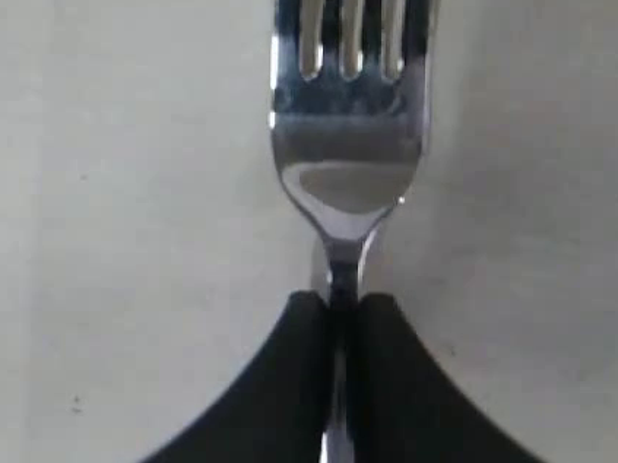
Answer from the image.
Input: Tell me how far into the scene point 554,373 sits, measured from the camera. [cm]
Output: around 13.1 cm
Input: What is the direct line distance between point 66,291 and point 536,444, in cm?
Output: around 9.2 cm
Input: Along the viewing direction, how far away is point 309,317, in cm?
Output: around 10.6 cm
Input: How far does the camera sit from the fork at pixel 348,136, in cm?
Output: around 11.5 cm
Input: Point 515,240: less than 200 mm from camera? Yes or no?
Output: yes
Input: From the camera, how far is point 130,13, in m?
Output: around 0.124 m
